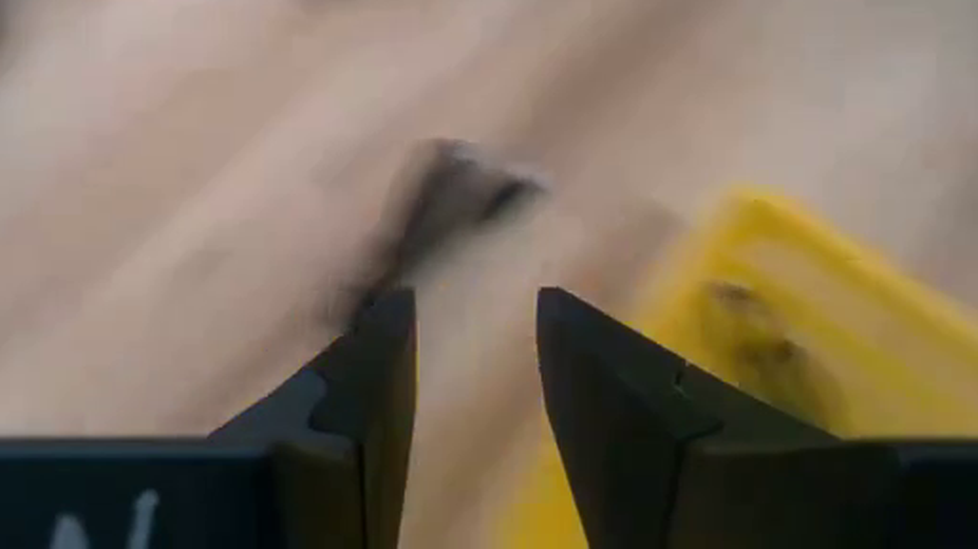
Query: left or right of the jaws: the yellow basket near (889, 367)
Answer in JSON.
Result: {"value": "right"}
Query: Find the depth of the yellow basket near (889, 367). Measure in cm. Answer in JSON.
Result: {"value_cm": 16.6}
